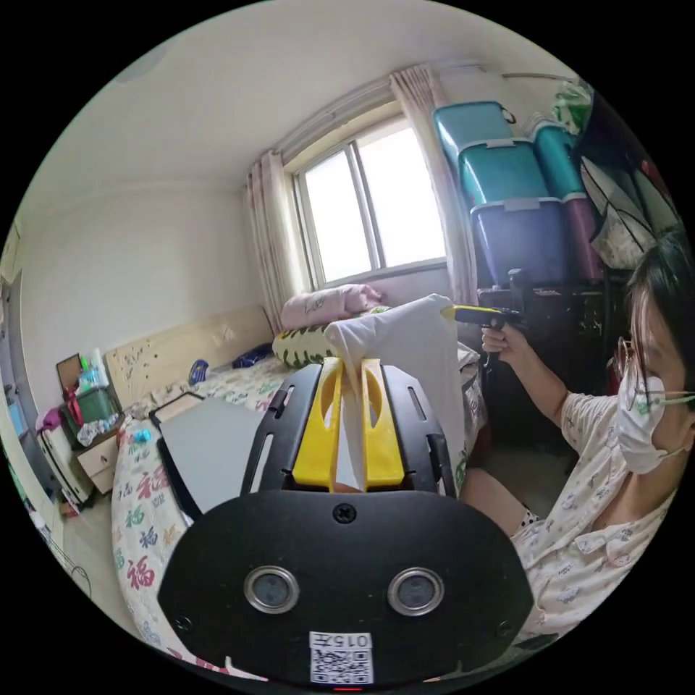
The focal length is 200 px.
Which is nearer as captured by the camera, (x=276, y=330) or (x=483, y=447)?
(x=483, y=447)

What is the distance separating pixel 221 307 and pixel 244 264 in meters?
0.918

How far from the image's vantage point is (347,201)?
7.721ft

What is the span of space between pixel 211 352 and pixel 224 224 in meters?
2.309

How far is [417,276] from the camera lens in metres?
1.935

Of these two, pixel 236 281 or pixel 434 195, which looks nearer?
pixel 434 195

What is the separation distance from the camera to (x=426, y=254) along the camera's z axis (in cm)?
202.6

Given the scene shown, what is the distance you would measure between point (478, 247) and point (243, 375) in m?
2.751

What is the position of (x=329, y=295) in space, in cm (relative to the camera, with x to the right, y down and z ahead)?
(-18.3, -54.8, 183.9)

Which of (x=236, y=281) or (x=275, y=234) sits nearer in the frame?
(x=275, y=234)

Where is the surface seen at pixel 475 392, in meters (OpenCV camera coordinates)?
(0.740, 0.223, 1.050)

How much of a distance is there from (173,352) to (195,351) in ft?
1.133

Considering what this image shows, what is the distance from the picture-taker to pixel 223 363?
113.33 inches

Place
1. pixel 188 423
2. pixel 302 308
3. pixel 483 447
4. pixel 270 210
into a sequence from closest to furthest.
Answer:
1. pixel 483 447
2. pixel 188 423
3. pixel 302 308
4. pixel 270 210

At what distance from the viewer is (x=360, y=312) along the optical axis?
172.8cm

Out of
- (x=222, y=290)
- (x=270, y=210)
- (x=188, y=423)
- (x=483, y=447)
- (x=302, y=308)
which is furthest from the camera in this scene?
(x=222, y=290)

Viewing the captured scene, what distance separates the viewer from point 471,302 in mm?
1529

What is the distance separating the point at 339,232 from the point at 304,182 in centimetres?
114.4

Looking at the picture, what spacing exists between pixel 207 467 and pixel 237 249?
11.988 ft

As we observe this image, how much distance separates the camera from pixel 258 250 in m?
2.886

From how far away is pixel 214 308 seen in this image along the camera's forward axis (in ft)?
9.480

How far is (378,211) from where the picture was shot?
2.155m

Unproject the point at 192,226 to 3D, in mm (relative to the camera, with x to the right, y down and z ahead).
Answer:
(-2612, -2106, 2358)
